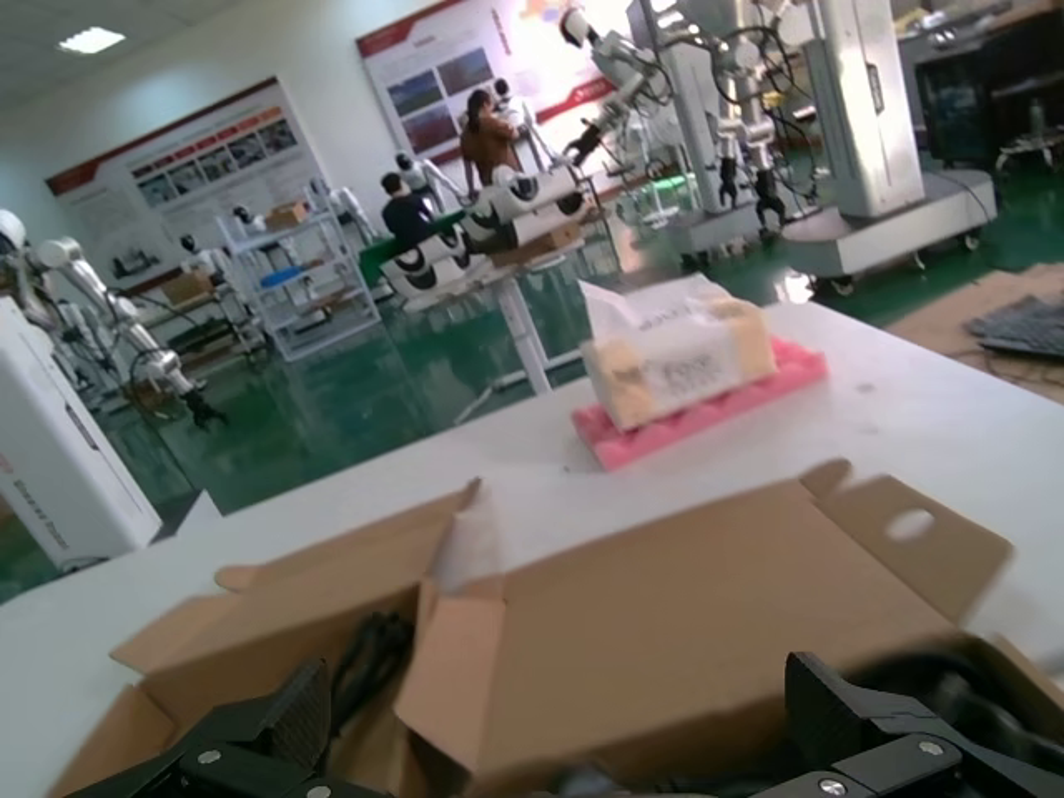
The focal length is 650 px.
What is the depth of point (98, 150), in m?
6.183
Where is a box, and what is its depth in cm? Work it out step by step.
Position in the image: (629, 652)
Edges: (415, 657), (979, 596)
Apparent size = √((979 − 415)² + (657 − 596)²) = 567 px
True size ≈ 28.9 cm
Depth = focal length × true size ÷ apparent size = 650 × 28.9 ÷ 567 = 33.1 cm
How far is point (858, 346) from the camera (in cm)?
63.8
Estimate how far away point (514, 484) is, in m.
0.658
